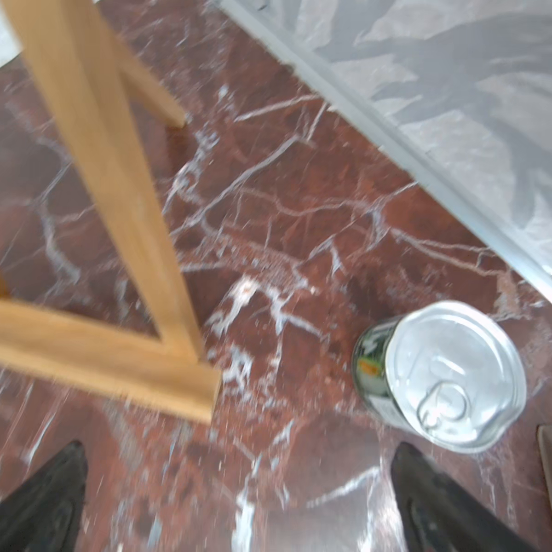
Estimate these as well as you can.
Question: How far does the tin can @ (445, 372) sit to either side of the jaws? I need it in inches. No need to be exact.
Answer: For the tin can @ (445, 372): 5 inches to the right.

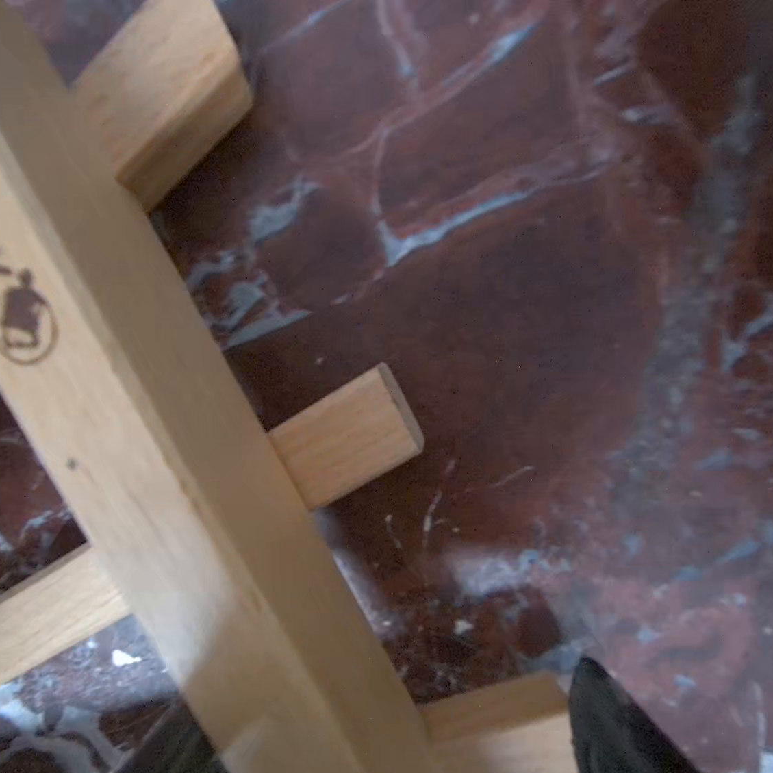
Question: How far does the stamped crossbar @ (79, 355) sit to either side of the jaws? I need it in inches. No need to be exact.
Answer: For the stamped crossbar @ (79, 355): 2 inches to the left.

